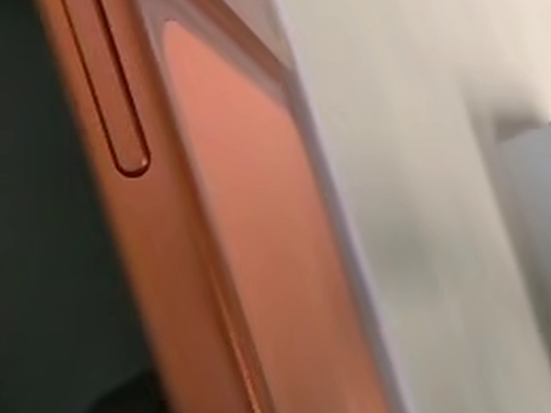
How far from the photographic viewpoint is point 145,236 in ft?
0.252

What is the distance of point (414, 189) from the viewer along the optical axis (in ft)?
0.762

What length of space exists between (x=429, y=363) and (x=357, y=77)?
7.7 centimetres

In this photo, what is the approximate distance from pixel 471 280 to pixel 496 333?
2.0cm

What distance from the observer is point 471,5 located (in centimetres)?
34.4

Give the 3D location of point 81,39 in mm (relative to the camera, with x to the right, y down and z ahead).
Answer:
(-17, -15, 80)

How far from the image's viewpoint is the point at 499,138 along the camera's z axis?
320 mm

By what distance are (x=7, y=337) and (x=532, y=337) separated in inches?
8.59

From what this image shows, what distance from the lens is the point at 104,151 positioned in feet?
0.257

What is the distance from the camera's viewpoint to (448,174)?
10.23 inches

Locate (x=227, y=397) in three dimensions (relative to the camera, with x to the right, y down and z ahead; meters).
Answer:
(-0.004, 0.017, 0.074)

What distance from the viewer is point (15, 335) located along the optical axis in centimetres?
10.1

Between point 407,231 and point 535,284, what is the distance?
10.2 cm

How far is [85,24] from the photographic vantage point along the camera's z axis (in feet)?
0.262

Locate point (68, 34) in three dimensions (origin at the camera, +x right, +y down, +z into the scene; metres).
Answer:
(-0.018, -0.015, 0.080)

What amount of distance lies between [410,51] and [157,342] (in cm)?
20.7

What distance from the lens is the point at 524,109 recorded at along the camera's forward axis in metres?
0.362
